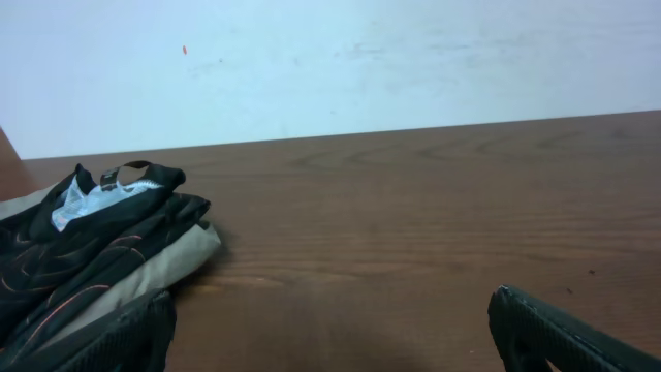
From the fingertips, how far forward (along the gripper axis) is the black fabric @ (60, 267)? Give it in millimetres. 110 millimetres in the pointing direction.
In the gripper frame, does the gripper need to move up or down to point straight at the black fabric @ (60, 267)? Shift down.
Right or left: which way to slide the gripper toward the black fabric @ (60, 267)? Left, no doubt.
